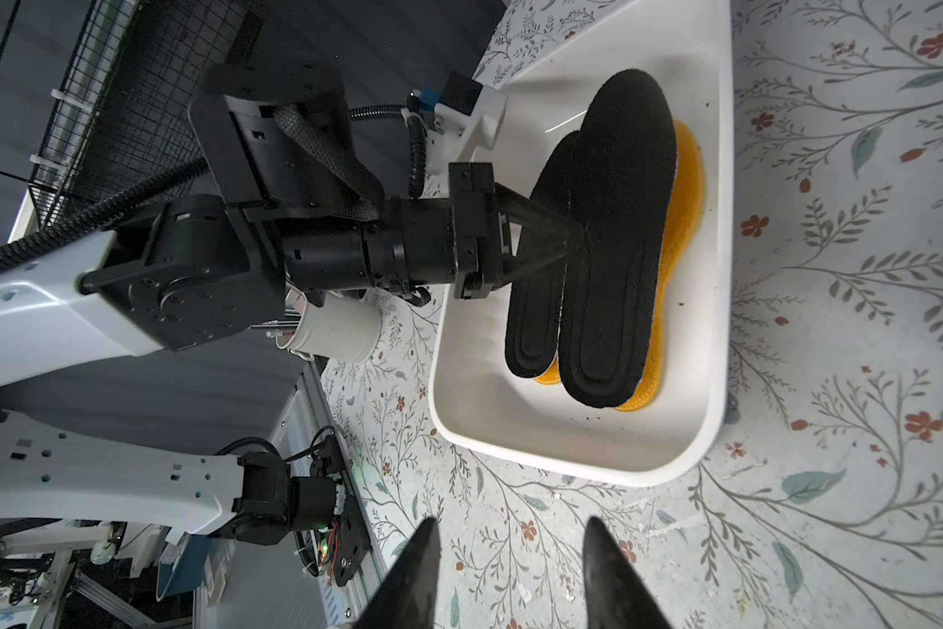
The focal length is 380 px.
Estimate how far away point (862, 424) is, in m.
0.205
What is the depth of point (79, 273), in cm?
19.2
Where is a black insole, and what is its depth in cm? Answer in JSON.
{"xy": [625, 149], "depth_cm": 27.8}
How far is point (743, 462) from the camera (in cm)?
23.6
